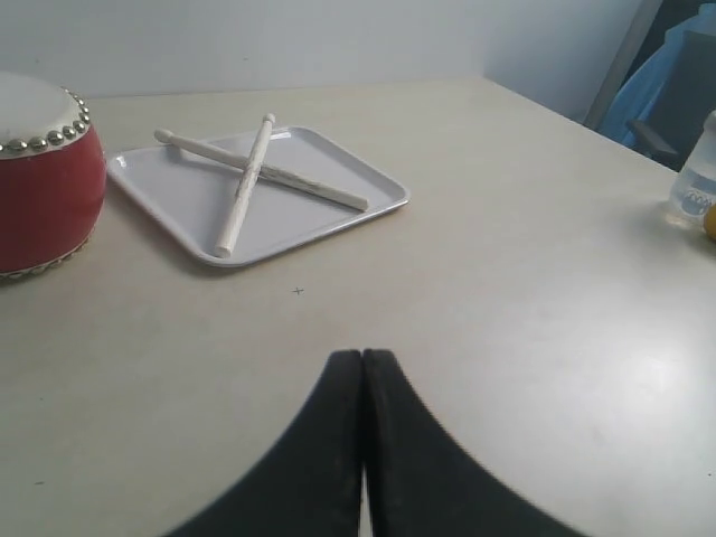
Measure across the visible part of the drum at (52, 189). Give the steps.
Physical size ≈ 12.4 cm
Opposite edges: (52, 85), (52, 265)
Size in the image = 265 - 85 = 180 px
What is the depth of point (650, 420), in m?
0.394
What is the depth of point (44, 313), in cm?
35.5
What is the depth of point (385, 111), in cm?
81.1
